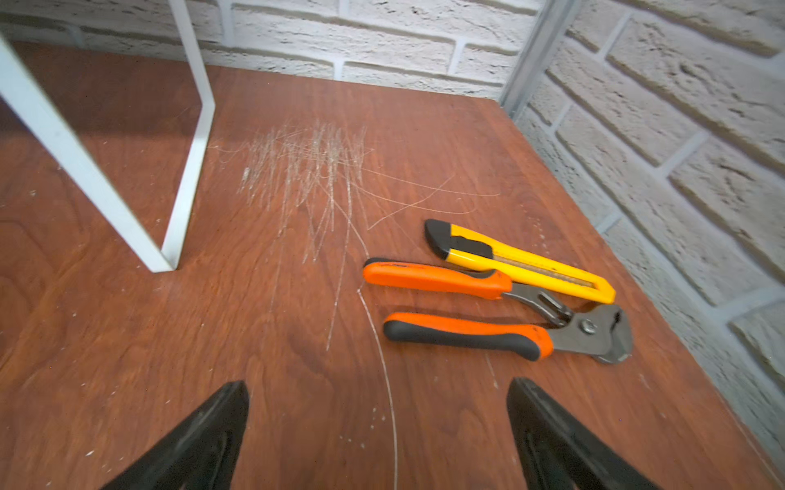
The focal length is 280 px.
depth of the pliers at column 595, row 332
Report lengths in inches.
7.8 in
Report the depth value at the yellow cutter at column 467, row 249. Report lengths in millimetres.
217 mm
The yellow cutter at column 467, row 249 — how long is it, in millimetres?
163 mm
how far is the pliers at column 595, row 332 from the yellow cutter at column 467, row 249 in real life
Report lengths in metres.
0.105 m
